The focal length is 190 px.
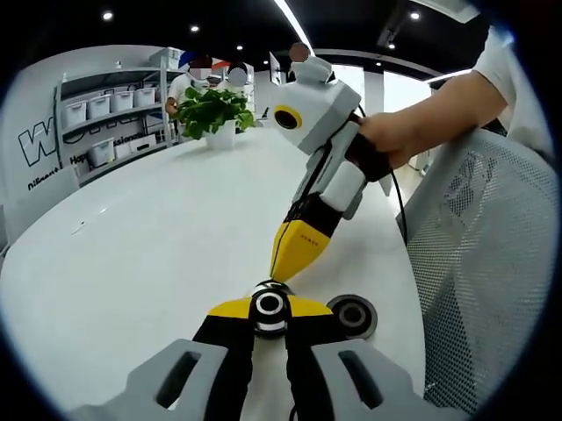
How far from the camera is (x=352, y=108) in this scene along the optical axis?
128 mm

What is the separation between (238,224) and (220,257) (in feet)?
0.206

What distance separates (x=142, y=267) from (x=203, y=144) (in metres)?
0.996

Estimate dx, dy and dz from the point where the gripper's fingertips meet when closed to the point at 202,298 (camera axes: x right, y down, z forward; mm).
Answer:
(-70, 16, 27)

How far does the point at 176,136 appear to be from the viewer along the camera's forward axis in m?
2.184

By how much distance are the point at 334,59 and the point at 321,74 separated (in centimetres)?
581.5

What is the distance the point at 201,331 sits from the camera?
69mm

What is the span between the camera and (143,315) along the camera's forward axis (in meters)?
0.117

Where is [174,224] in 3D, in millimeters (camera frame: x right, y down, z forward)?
(-154, 14, 248)

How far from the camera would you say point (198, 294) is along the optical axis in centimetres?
14.7

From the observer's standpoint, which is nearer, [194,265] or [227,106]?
[194,265]

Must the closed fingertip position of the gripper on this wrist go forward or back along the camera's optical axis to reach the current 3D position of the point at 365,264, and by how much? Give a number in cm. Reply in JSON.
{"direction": "forward", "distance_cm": 5.8}

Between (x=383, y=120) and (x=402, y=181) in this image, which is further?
(x=402, y=181)

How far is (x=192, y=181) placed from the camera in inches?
16.20

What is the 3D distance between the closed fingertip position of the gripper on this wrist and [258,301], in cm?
1.6

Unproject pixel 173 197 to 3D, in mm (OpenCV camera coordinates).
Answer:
(-208, -33, 330)

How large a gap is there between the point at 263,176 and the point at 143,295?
0.333 m

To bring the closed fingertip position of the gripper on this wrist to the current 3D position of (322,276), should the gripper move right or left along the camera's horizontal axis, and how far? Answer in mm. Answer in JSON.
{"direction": "right", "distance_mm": 39}

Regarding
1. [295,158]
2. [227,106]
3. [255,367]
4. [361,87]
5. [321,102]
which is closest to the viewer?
[255,367]

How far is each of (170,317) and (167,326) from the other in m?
0.010

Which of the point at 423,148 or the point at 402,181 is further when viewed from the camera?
the point at 402,181

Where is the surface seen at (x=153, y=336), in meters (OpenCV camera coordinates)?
(-0.102, 0.100, 0.102)

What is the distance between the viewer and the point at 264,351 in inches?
4.11

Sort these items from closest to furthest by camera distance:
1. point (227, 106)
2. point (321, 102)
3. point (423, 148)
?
point (321, 102) → point (423, 148) → point (227, 106)

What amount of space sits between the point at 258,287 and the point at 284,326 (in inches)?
1.45

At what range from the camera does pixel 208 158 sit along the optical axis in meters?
0.623

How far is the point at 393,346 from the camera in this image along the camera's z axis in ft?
0.308
